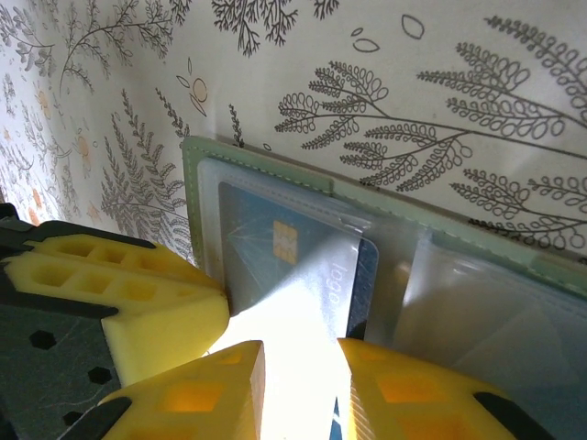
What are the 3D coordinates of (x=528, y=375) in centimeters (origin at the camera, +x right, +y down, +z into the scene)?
(4.4, 3.0, 6.7)

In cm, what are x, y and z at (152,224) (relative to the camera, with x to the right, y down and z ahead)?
(-6.9, 0.2, 17.1)

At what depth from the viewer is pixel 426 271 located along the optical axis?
7.5cm

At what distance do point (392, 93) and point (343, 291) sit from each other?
0.158 ft

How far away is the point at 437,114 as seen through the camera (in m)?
0.068

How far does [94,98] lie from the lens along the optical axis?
6.80 inches

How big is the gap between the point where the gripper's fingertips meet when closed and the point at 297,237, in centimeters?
3.1

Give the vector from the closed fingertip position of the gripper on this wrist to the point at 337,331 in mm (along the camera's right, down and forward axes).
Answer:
(10, -6, 3)

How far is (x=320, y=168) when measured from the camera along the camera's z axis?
0.092 metres

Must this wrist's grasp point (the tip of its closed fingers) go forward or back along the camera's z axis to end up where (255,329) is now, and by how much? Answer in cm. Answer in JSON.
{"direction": "forward", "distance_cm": 2.8}

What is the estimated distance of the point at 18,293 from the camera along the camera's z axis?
91 millimetres

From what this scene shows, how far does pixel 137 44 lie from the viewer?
0.435 ft

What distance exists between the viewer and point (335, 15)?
0.250ft

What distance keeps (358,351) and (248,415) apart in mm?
28

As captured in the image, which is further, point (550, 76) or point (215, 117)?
point (215, 117)

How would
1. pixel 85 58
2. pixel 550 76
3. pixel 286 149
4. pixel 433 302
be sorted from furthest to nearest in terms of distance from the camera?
pixel 85 58, pixel 286 149, pixel 433 302, pixel 550 76

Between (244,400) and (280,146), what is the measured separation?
0.063 m

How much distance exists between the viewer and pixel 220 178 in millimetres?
111

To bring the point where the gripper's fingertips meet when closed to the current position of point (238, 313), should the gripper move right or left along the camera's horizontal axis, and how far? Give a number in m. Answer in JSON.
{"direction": "left", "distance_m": 0.021}

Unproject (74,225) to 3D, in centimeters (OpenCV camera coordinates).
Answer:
(-8.2, 0.2, 13.2)

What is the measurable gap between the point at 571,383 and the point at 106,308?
0.346 feet

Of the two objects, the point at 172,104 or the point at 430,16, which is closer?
the point at 430,16

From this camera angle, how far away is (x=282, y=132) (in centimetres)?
9.7

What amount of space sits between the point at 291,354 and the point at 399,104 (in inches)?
3.16

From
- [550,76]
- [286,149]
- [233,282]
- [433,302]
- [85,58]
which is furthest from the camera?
[85,58]

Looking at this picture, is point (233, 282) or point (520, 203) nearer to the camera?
point (520, 203)

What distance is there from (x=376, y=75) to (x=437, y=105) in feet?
0.048
